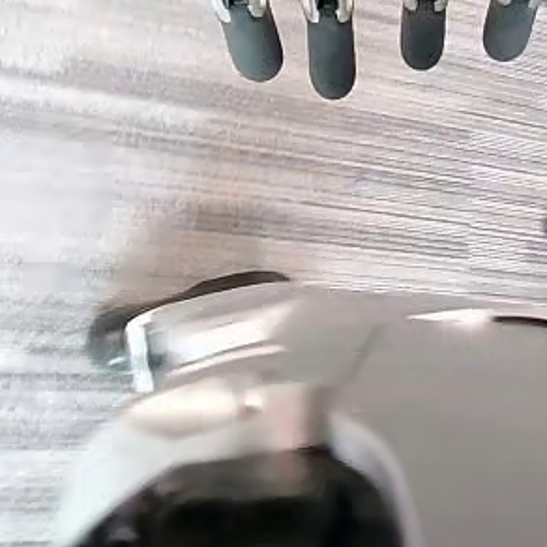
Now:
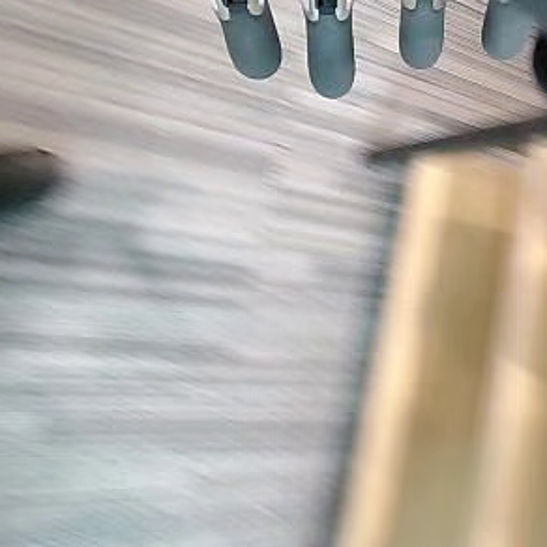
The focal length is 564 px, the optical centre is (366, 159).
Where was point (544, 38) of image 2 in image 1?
on the gripper
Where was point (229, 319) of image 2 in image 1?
hidden
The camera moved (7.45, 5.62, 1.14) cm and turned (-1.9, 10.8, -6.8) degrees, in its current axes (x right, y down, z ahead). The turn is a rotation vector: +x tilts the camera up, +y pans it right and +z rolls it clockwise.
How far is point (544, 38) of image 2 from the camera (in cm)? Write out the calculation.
Match in image 1: it moves with the camera, so can't triangulate
Estimated depth ≈ 7.2 cm
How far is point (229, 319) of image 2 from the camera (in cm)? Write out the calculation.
Match in image 1: hidden, so can't triangulate
Estimated depth ≈ 59.5 cm
